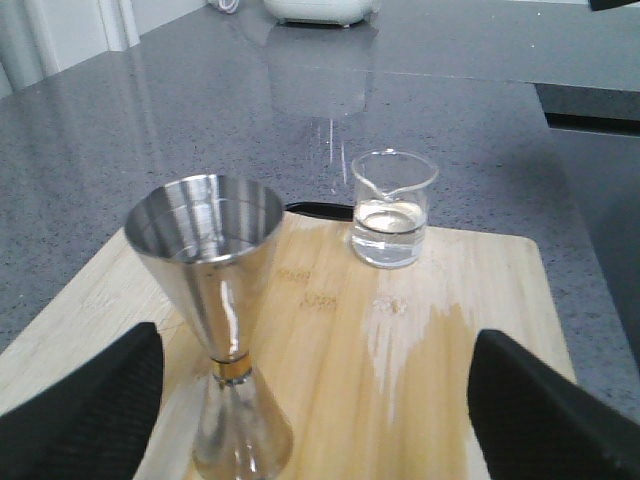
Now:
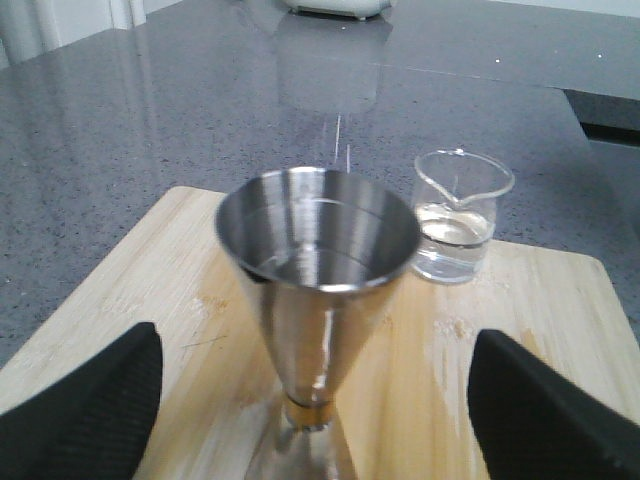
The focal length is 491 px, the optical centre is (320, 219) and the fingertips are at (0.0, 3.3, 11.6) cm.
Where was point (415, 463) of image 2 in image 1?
[341, 415]
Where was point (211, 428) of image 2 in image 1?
[171, 395]
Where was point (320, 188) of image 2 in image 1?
[215, 190]
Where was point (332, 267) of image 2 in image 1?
[230, 249]
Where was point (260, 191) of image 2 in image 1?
[165, 197]
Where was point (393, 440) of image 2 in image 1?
[324, 399]
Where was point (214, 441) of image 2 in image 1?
[173, 405]
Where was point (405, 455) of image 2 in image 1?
[333, 410]
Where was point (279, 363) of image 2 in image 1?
[195, 327]
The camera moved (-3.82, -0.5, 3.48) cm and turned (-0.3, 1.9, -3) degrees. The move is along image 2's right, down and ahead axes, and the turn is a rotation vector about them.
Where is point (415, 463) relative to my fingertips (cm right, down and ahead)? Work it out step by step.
Same point in image 1: (341, 415)
Lens distortion: small
Corrected for the turn = (341, 415) rotated by (0.3, -1.9, 3) degrees = (314, 412)
Parallax in x = 314 − 415 = -101 px
Pixels from centre = 314 − 320 = -6 px
Depth = (focal length × move right − pixels from centre × move ahead) / parallax = (491 × (-3.82) − (-6) × 3.48) / (-101) = (-1875.62 − (-20.88)) / (-101) = -1854.74 / (-101) = 18.4 cm
Right of the camera ≈ 3.5 cm
Down from the camera ≈ 9.0 cm
Offset = (right, down, depth) − fingertips = (3.5, 9.0, 18.4) − (0.0, 3.3, 11.6) = (3.5, 5.7, 6.8) cm
Is that point where the fingertips would close? no
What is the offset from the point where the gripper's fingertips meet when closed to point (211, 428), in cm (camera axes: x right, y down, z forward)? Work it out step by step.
Same point in image 1: (171, 395)
Lens distortion: small
Corrected for the turn = (171, 395) rotated by (0.3, -1.9, 3) degrees = (144, 385)
Parallax in x = 144 − 211 = -67 px
Pixels from centre = 144 − 320 = -176 px
Depth = (focal length × move right − pixels from centre × move ahead) / parallax = (491 × (-3.82) − (-176) × 3.48) / (-67) = (-1875.62 − (-612.48)) / (-67) = -1263.14 / (-67) = 18.9 cm
Right of the camera = (x − centre x) × depth / focal length = (211 − 320) × 18.9 / 491 = -4.2 cm
Down from the camera = (y − centre y) × depth / focal length = (428 − 219) × 18.9 / 491 = 8.0 cm
Offset = (right, down, depth) − fingertips = (-4.2, 8.0, 18.9) − (0.0, 3.3, 11.6) = (-4.2, 4.7, 7.3) cm
Is that point where the fingertips would close? no
